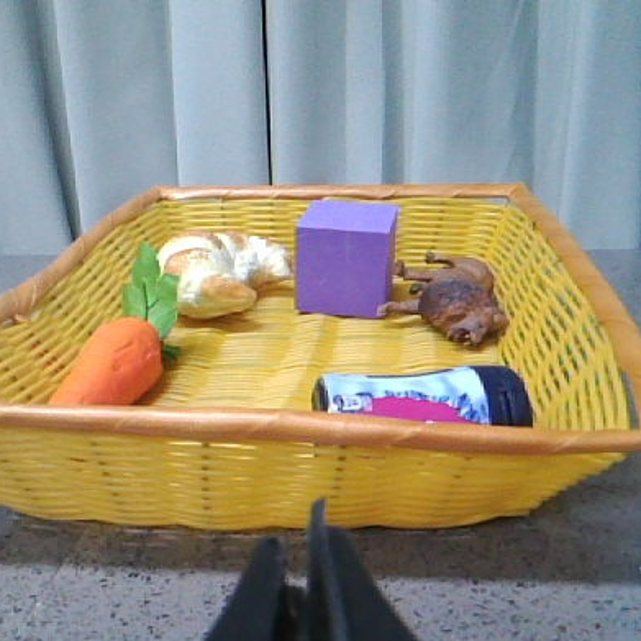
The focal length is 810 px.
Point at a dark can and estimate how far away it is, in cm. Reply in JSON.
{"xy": [477, 394], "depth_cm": 30.1}
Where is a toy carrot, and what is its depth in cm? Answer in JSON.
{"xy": [117, 368], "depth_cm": 39.0}
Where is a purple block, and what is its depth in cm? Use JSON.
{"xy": [346, 238], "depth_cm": 50.0}
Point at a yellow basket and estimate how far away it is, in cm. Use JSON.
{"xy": [225, 450], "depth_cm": 26.1}
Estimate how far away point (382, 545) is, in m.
0.30
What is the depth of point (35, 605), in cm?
27.7
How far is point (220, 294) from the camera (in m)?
0.50
